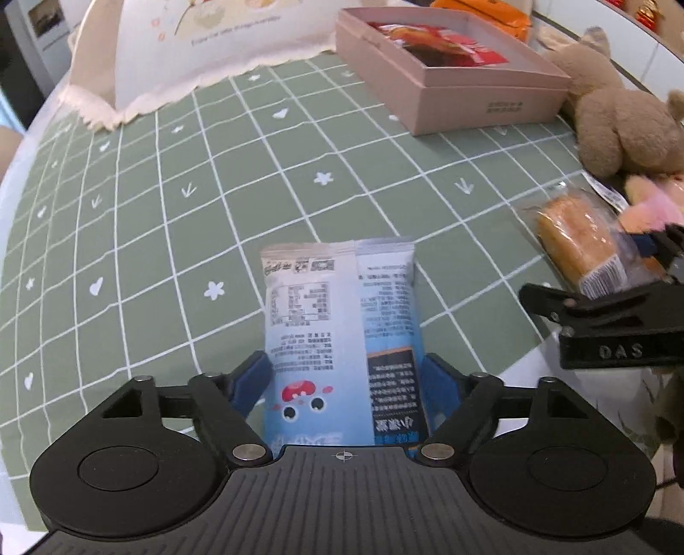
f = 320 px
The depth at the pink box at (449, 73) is 20 cm.
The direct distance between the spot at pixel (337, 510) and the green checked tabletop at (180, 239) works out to 21 cm.
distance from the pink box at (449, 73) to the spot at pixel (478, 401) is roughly 23 cm
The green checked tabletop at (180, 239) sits 21 cm from the camera.
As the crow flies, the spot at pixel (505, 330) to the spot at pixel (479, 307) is 2 cm.
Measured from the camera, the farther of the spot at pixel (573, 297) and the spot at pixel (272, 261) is the spot at pixel (272, 261).
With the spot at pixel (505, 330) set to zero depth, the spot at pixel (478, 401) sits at -9 cm.
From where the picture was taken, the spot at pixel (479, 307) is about 18 cm away.
